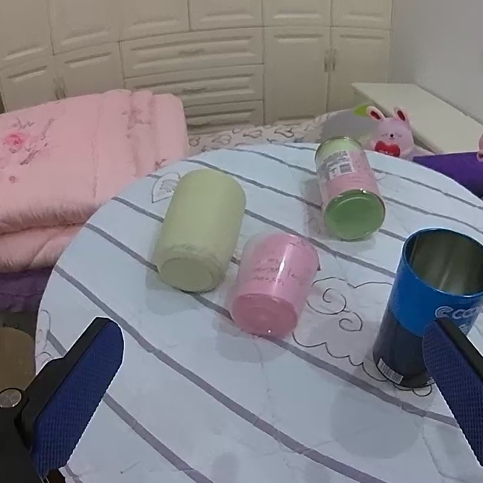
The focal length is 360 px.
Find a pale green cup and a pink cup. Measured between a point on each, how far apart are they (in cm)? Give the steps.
Pale green cup: pixel (194, 249), depth ≈ 30.3 cm
Pink cup: pixel (279, 265), depth ≈ 28.1 cm
Gap in the image plane ≈ 7.2 cm
Depth gap = 30.3 − 28.1 = 2.2 cm
Distance = √(gap in the image plane² + depth gap²) = √(7.2² + 2.2²) = 7.5 cm
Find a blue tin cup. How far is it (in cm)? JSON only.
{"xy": [447, 276], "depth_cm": 23.3}
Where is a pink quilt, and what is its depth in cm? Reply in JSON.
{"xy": [5, 204], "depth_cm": 72.0}
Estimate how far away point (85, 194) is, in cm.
79.4
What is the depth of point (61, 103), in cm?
131.3
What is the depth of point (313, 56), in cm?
199.2
